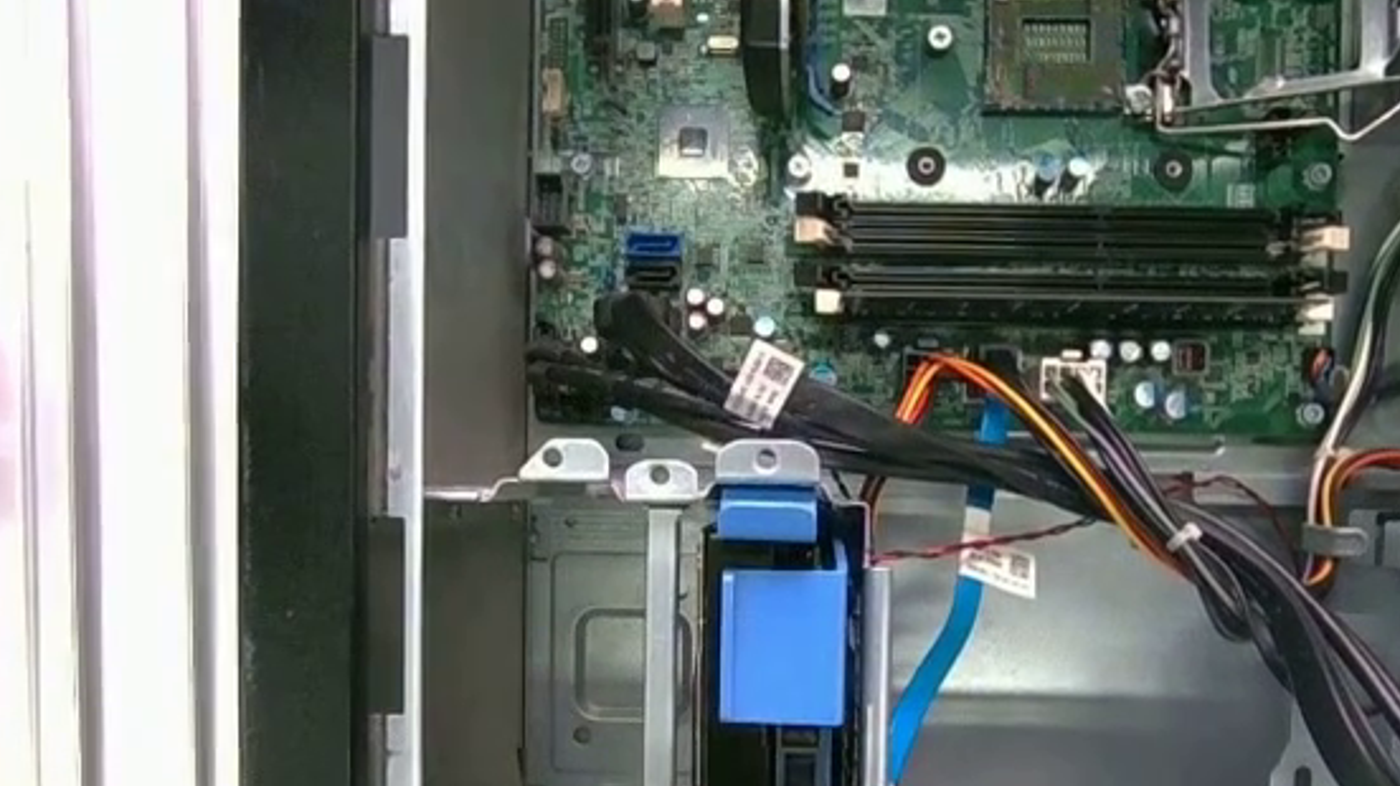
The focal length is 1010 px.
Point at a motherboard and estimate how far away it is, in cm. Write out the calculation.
Position in the image: (863, 130)
Opposite edges: (536, 168), (1337, 168)
Span in pixels = 1337 - 536 = 801 px
Actual span ≈ 24.5 cm
Depth = focal length * actual span / span in pixels = 1010 * 24.5 / 801 = 30.9 cm
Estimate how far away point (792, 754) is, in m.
0.18
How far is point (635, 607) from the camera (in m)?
0.33
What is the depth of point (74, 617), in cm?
34.0
